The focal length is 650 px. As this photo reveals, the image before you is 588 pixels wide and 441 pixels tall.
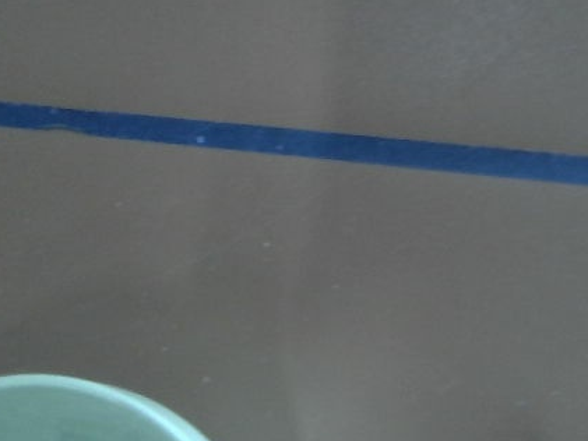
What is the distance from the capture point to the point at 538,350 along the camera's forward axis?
20.9 centimetres

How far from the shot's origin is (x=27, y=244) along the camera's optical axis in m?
0.252

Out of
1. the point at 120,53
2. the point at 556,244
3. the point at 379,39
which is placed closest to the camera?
the point at 556,244

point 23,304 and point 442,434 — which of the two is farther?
point 23,304

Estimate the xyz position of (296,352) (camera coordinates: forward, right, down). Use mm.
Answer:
(226, 1, 46)

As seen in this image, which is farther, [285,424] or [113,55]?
[113,55]

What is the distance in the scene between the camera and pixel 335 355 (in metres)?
0.223

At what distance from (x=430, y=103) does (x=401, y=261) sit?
0.057 meters

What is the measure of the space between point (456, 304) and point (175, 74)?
0.134m

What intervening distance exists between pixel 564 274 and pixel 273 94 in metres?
0.121

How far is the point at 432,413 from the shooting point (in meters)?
0.214

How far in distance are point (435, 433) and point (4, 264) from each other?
0.170 m

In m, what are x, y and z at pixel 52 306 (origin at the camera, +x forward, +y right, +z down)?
(0.247, -0.089, 0.032)

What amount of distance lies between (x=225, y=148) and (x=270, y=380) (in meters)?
0.085

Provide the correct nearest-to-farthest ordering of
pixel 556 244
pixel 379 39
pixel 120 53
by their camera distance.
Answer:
1. pixel 556 244
2. pixel 379 39
3. pixel 120 53

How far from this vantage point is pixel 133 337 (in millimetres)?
239

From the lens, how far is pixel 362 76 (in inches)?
9.19

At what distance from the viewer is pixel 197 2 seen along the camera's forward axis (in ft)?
0.822

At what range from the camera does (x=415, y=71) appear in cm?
23.0

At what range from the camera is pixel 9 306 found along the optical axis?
0.821ft

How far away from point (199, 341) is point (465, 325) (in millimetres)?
94

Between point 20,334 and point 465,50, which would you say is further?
point 20,334

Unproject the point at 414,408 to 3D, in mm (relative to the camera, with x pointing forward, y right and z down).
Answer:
(215, 41, 64)
